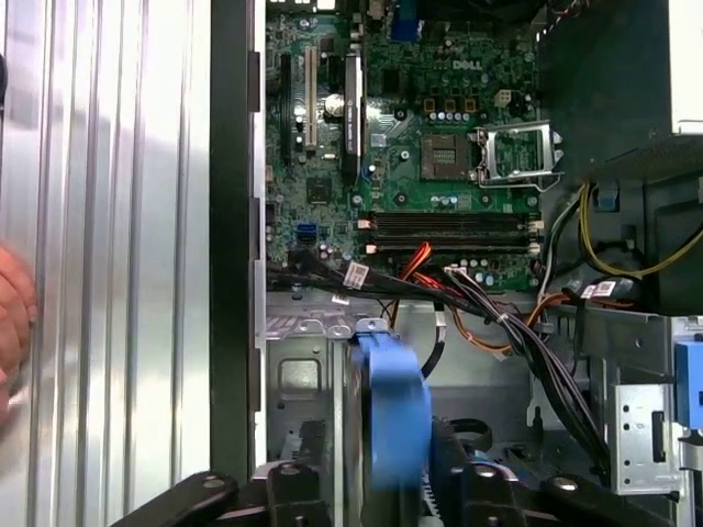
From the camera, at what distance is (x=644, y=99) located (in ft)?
0.89

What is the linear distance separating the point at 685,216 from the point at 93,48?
52.8cm

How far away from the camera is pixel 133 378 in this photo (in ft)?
1.23

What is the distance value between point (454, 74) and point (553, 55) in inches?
3.32

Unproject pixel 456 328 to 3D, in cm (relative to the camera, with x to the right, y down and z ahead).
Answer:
(9.7, 5.5, 39.7)

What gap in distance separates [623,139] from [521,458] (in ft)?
0.89

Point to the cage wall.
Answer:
[298,374]

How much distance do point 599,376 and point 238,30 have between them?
0.32m

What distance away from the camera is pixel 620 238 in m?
0.40

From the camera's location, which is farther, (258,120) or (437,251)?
(437,251)

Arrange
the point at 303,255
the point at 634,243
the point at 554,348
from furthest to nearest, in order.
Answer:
the point at 634,243 > the point at 554,348 > the point at 303,255

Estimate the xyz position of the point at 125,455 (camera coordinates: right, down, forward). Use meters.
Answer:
(-0.194, 0.162, 0.374)

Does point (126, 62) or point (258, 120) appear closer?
point (258, 120)

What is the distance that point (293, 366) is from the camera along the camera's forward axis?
1.250ft

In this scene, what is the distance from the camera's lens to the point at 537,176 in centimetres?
37.0

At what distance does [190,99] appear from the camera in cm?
38.5

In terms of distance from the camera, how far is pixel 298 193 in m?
0.37

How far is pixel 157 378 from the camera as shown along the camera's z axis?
37.6 centimetres
